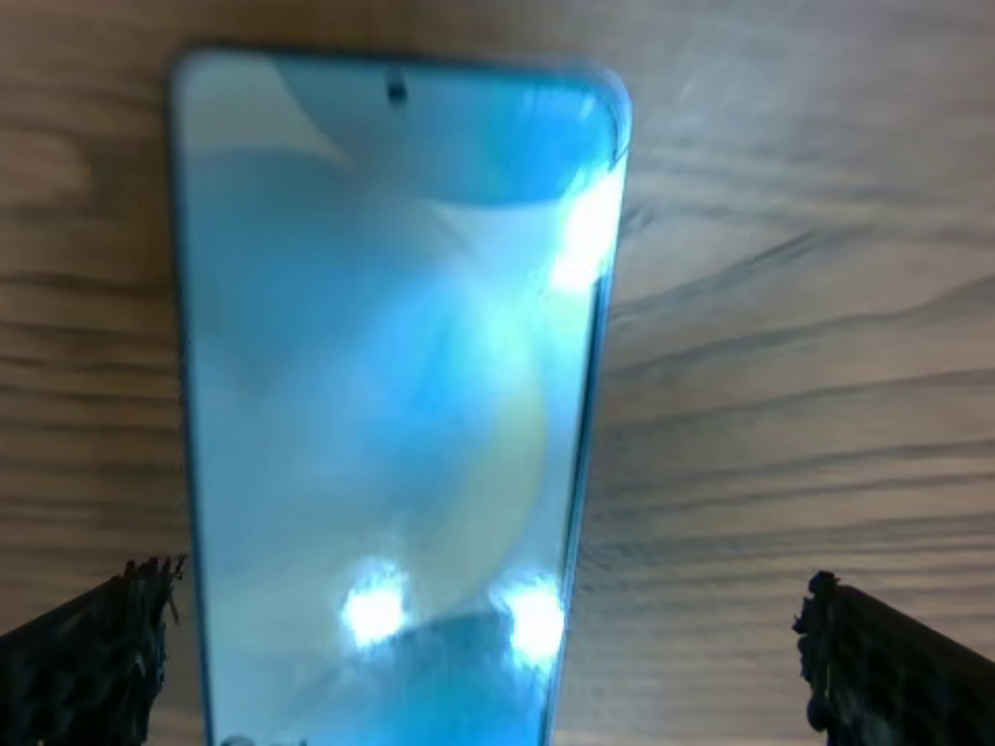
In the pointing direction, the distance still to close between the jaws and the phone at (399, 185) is 4.4 cm.
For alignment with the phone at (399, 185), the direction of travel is left.
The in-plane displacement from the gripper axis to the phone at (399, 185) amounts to 1.5 cm left and 5.1 cm up.
